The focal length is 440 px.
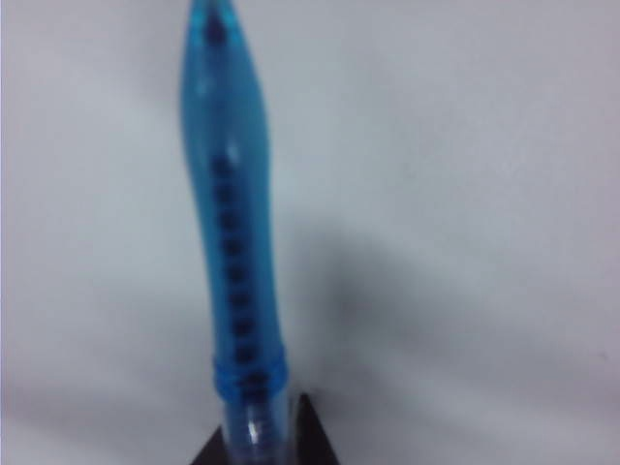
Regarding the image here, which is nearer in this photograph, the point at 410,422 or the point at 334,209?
the point at 334,209

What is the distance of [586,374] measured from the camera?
0.322ft

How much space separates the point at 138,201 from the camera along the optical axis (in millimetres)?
88

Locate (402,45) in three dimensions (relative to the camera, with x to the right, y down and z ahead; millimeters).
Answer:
(14, -30, 72)

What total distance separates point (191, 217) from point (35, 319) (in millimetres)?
46

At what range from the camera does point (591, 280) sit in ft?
0.291

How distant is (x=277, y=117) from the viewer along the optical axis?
0.078 metres

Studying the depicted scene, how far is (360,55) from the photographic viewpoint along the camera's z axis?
74mm

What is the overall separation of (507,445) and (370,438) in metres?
0.033

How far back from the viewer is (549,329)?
0.308ft

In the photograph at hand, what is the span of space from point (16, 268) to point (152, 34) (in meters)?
0.058

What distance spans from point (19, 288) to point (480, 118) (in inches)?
3.94

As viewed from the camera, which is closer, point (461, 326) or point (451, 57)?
point (451, 57)

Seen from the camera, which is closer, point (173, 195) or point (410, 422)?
point (173, 195)

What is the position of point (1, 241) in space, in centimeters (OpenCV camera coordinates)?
(-6.5, 0.2, 9.1)

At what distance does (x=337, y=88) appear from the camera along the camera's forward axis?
7.6 cm

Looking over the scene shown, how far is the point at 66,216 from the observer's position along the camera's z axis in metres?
0.090
